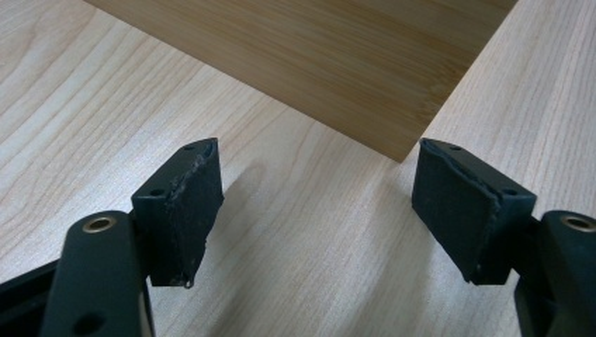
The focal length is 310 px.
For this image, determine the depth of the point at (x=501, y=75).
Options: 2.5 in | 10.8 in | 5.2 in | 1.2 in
5.2 in
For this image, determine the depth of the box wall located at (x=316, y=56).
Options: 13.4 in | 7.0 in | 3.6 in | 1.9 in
3.6 in
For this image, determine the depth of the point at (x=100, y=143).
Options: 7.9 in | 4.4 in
4.4 in
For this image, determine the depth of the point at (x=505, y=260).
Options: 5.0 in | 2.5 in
2.5 in
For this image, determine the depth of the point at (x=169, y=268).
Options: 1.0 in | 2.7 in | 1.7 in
2.7 in
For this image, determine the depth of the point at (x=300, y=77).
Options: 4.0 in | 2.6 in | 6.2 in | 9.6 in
4.0 in
